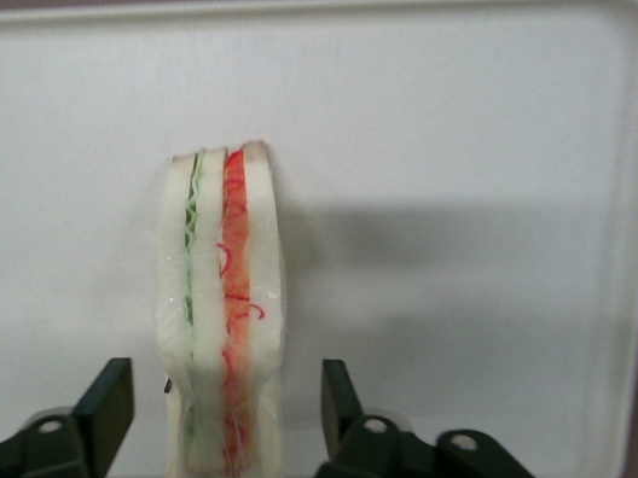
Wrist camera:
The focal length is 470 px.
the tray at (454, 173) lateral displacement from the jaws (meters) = right by 0.104
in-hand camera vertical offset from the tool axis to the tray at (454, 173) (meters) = up by 0.067
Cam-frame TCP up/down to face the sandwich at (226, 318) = up
